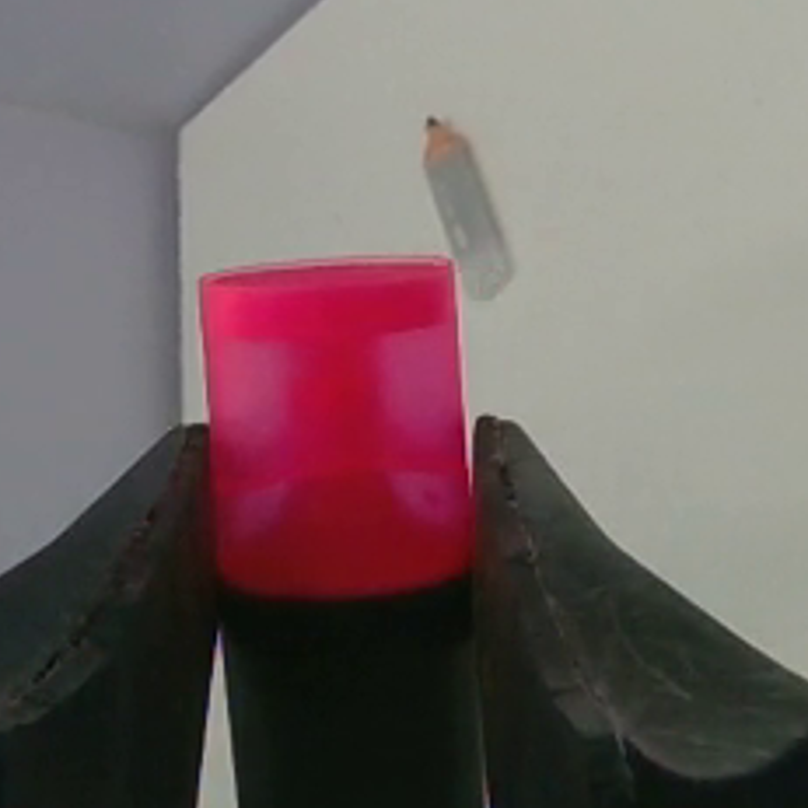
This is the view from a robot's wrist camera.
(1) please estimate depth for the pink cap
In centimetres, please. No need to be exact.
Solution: 13 cm
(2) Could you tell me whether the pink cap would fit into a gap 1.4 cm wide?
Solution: nope
